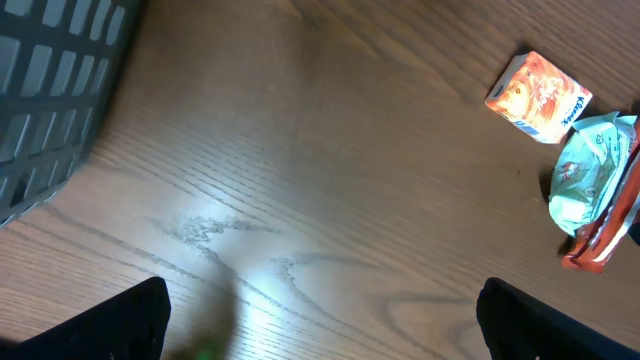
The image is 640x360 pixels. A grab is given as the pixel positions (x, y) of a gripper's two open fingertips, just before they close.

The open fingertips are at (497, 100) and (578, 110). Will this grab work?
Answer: No

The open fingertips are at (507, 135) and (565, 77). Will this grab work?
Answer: Yes

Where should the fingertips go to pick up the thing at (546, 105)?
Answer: [[507, 142], [557, 62]]

